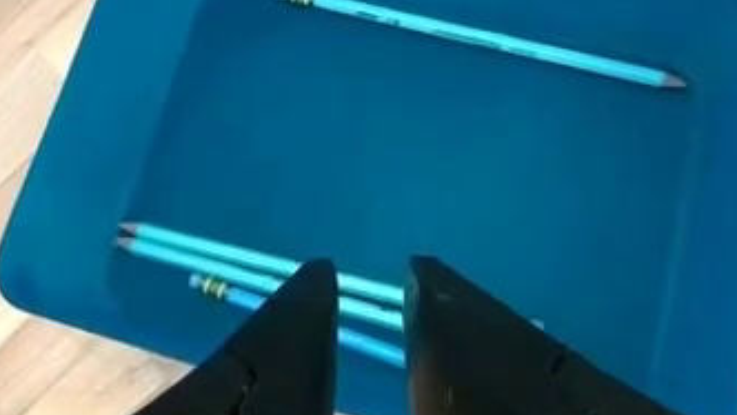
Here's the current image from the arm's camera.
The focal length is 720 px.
Query: which is nearer, pixel [354, 400] or pixel [473, 214]
Result: pixel [354, 400]
Query: Any idea how far pixel [469, 258] is from pixel [544, 314]? Answer in centimetres. No need to be exact. Say it as you would aloud.
Result: four centimetres
Query: For this photo, is pixel [223, 236] or pixel [311, 389] closer to the camera?
Result: pixel [311, 389]
Query: how far is it pixel [223, 236] to pixel [473, 214]
Answer in centimetres. No need to be exact. Say it as you would aloud.
Result: eleven centimetres
Query: From the camera, how far is pixel [469, 258]? Answer in centimetres. No need to be exact. Say it as you would aloud.
Result: thirty-one centimetres
Query: Can you measure pixel [354, 400] to pixel [351, 300]? Answer in centimetres. No need to be exact. Say it as you would aloud.
Result: five centimetres
Query: What's the camera depth reading for pixel [351, 300]? Answer in centimetres. No need to be exact. Say it as you would aloud.
Result: thirty centimetres
